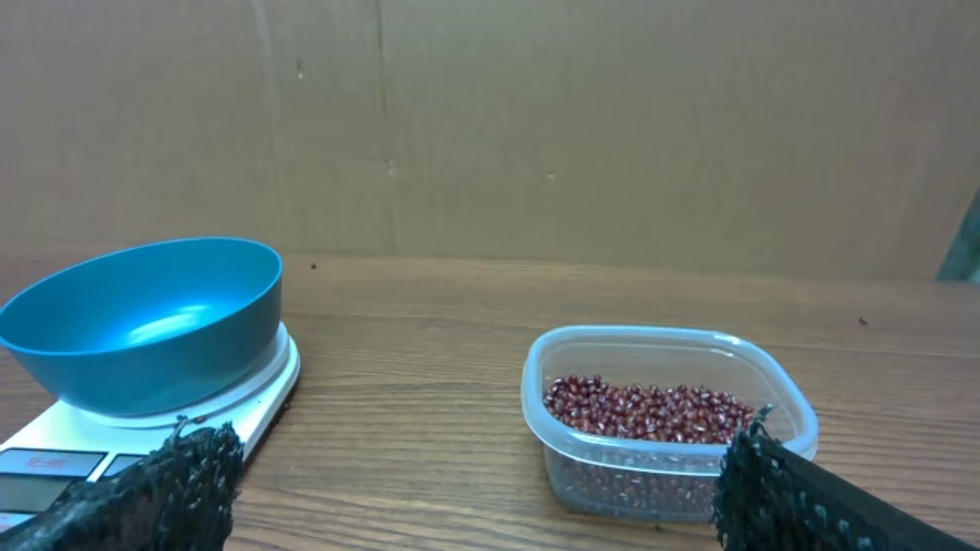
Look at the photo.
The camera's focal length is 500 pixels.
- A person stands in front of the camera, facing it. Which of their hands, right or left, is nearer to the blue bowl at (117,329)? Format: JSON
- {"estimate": "right"}
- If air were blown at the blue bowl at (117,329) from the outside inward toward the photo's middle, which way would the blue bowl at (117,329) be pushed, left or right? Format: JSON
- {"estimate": "right"}
